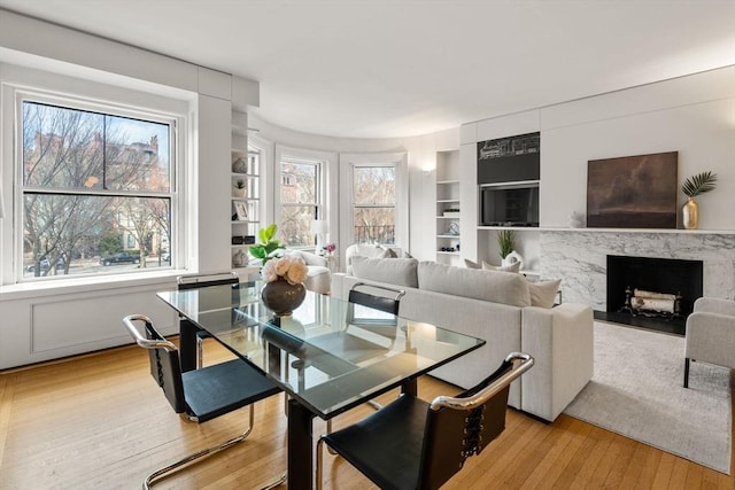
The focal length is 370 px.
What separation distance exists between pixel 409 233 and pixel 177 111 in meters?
4.37

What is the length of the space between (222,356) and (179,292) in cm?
96

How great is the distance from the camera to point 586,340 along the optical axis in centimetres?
252

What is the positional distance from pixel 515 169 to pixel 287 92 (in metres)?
3.43

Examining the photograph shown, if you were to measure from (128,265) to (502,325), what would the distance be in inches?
141

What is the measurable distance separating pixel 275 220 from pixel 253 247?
134 centimetres

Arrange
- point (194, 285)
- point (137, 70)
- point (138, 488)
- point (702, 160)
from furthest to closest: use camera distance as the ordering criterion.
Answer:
point (702, 160)
point (137, 70)
point (194, 285)
point (138, 488)

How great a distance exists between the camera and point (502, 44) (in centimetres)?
328

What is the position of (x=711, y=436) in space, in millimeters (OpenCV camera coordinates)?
(1890, 1054, 2018)

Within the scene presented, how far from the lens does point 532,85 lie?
4309 mm

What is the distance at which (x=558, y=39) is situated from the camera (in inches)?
126

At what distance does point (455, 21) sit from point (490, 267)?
2.11 metres

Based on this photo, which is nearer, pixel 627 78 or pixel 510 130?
pixel 627 78

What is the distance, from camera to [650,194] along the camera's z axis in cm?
430

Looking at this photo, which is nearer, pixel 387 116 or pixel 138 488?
pixel 138 488

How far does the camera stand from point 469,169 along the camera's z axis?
6.05 meters

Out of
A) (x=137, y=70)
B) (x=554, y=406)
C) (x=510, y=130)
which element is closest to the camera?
(x=554, y=406)

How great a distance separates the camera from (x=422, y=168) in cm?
682

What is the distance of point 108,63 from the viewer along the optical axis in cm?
316

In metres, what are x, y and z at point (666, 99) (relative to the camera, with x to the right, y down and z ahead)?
(3.42, -1.67, 4.20)

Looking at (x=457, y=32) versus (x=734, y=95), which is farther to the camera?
(x=734, y=95)

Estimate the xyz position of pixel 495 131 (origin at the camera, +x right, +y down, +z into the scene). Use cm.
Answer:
(198, -176, 568)

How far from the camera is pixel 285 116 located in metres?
5.51
